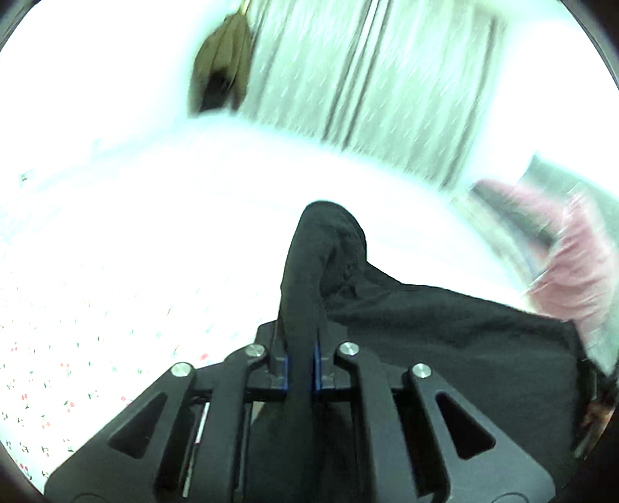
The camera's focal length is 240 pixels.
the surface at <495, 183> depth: 835 mm.
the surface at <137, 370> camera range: 153 mm.
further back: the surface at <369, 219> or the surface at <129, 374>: The surface at <369, 219>.
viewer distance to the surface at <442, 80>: 1617 mm.
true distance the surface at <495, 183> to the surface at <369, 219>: 856 mm.
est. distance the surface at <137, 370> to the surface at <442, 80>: 2795 mm.
